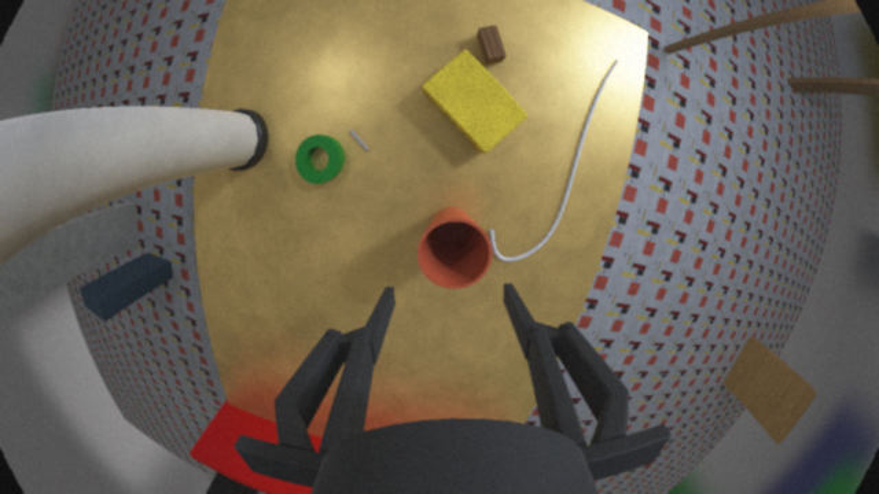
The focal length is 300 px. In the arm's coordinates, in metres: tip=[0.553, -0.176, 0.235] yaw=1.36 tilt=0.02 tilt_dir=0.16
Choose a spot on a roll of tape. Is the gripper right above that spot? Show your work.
Roll of tape: at (306, 158)
Going straight down, the gripper lands at: (445, 218)
Gap right in the image ≈ -0.174 m
Gap up in the image ≈ 0.091 m
Image right, in the arm's axes = (cos(yaw), sin(yaw)) = (cos(1.36), sin(1.36)) = (0.209, 0.978)
Image up, in the arm's axes = (-sin(yaw), cos(yaw)) = (-0.978, 0.209)
Move = gap right · image right + gap up · image up = -0.174 · (0.209, 0.978) + 0.091 · (-0.978, 0.209) = (-0.125, -0.151) m
Target = tip + move = (0.553, -0.176) + (-0.125, -0.151) = (0.428, -0.327) m
Length of the move = √((-0.125)² + (-0.151)²) = 0.196 m
Lined up (within 0.02 m)? 0.196 ≥ 0.02, so no
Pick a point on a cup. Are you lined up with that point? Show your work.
Cup: at (453, 250)
Going straight down, the gripper lands at: (445, 218)
Gap right in the image ≈ 0.010 m
Gap up in the image ≈ -0.036 m
Image right, in the arm's axes = (cos(yaw), sin(yaw)) = (cos(1.36), sin(1.36)) = (0.209, 0.978)
Image up, in the arm's axes = (-sin(yaw), cos(yaw)) = (-0.978, 0.209)
Move = gap right · image right + gap up · image up = 0.010 · (0.209, 0.978) + (-0.036) · (-0.978, 0.209) = (0.037, 0.002) m
Target = tip + move = (0.553, -0.176) + (0.037, 0.002) = (0.590, -0.174) m
Length of the move = √(0.037² + 0.002²) = 0.037 m
Lined up (within 0.02 m)? 0.037 ≥ 0.02, so no
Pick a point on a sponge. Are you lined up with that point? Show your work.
Sponge: at (474, 102)
Going straight down, the gripper lands at: (445, 218)
Gap right in the image ≈ 0.038 m
Gap up in the image ≈ 0.141 m
Image right, in the arm's axes = (cos(yaw), sin(yaw)) = (cos(1.36), sin(1.36)) = (0.209, 0.978)
Image up, in the arm's axes = (-sin(yaw), cos(yaw)) = (-0.978, 0.209)
Move = gap right · image right + gap up · image up = 0.038 · (0.209, 0.978) + 0.141 · (-0.978, 0.209) = (-0.130, 0.067) m
Target = tip + move = (0.553, -0.176) + (-0.130, 0.067) = (0.423, -0.109) m
Length of the move = √((-0.130)² + 0.067²) = 0.146 m
Lined up (within 0.02 m)? 0.146 ≥ 0.02, so no
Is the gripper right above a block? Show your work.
Block: at (491, 44)
Going straight down, the gripper lands at: (445, 218)
Gap right in the image ≈ 0.062 m
Gap up in the image ≈ 0.217 m
Image right, in the arm's axes = (cos(yaw), sin(yaw)) = (cos(1.36), sin(1.36)) = (0.209, 0.978)
Image up, in the arm's axes = (-sin(yaw), cos(yaw)) = (-0.978, 0.209)
Move = gap right · image right + gap up · image up = 0.062 · (0.209, 0.978) + 0.217 · (-0.978, 0.209) = (-0.199, 0.106) m
Target = tip + move = (0.553, -0.176) + (-0.199, 0.106) = (0.354, -0.070) m
Length of the move = √((-0.199)² + 0.106²) = 0.225 m
Lined up (within 0.02 m)? 0.225 ≥ 0.02, so no
